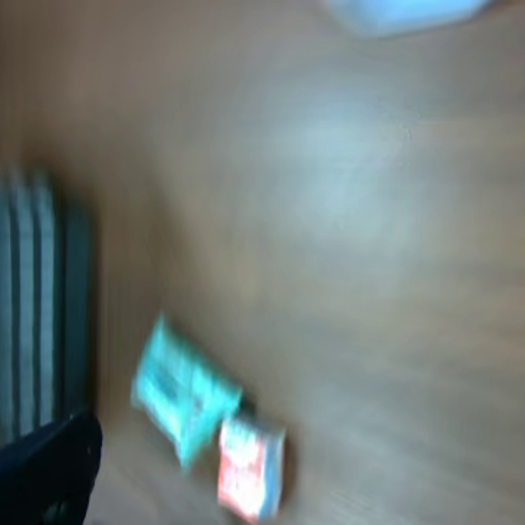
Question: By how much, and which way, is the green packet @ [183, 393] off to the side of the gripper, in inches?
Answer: 5.3 inches left

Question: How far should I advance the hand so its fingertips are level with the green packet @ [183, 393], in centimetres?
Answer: roughly 27.4 centimetres

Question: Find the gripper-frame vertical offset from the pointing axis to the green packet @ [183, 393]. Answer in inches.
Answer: 8.7 inches down

